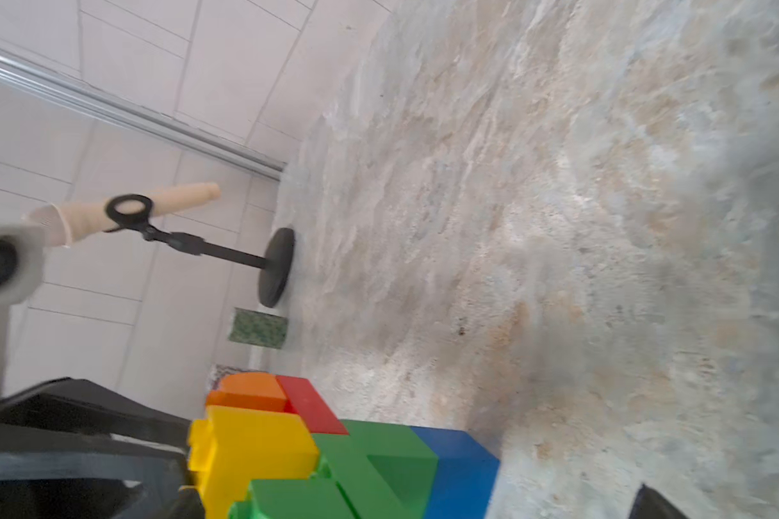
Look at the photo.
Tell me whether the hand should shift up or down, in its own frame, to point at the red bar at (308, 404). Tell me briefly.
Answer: It's down in the gripper's frame.
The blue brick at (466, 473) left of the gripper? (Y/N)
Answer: N
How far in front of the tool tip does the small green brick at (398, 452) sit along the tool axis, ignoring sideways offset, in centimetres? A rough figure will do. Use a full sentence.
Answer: To be level with the small green brick at (398, 452), the gripper must still advance 7 cm.
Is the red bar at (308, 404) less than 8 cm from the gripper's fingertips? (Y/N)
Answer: N
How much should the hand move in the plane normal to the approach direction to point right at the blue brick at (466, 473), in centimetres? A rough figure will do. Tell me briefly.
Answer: Move 3 cm right and 9 cm down.
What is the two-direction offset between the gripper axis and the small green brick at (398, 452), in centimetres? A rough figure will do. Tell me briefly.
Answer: Shift 1 cm left and 7 cm down.
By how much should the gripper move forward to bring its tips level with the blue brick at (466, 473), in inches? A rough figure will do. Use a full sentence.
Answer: Projected onto the approach axis, the distance from the fingertips to the blue brick at (466, 473) comes to 3 in.
